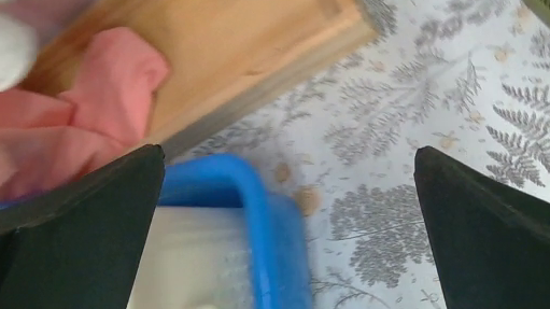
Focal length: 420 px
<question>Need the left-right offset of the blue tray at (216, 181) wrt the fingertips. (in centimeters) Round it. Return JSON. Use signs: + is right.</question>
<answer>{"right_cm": -6}</answer>
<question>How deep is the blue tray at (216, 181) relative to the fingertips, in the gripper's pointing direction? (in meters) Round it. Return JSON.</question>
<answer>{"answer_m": 0.08}</answer>
